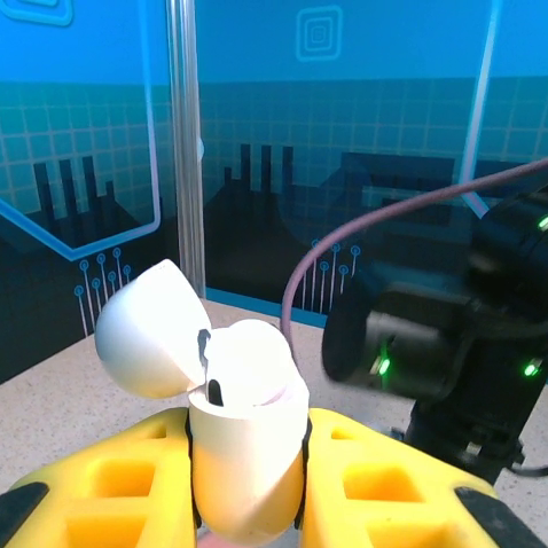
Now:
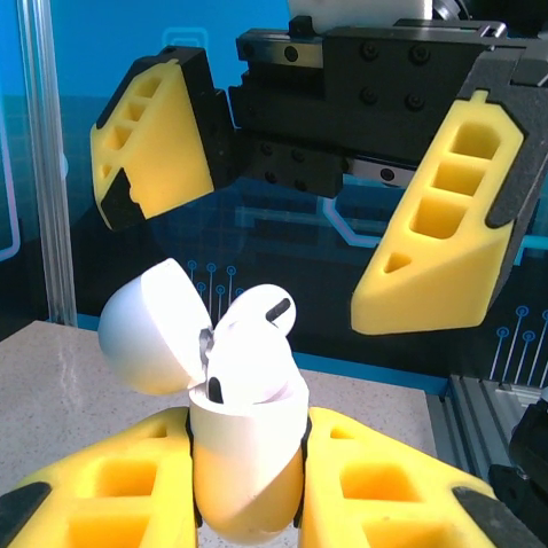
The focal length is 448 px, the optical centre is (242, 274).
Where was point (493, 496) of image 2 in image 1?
on the gripper
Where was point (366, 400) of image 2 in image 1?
hidden
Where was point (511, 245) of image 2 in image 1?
moved
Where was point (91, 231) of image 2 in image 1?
[221, 209]
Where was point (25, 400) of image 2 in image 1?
hidden
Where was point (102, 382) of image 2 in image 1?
hidden
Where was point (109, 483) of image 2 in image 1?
on the gripper
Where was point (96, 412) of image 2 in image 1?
hidden
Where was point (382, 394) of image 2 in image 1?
hidden
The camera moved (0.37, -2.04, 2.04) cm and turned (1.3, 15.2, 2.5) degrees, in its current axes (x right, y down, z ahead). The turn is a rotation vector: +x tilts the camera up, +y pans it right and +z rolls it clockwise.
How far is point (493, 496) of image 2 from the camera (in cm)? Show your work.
Match in image 1: it moves with the camera, so can't triangulate
Depth ≈ 6.4 cm
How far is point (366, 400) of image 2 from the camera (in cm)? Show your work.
Match in image 1: hidden, so can't triangulate
Depth ≈ 65.2 cm
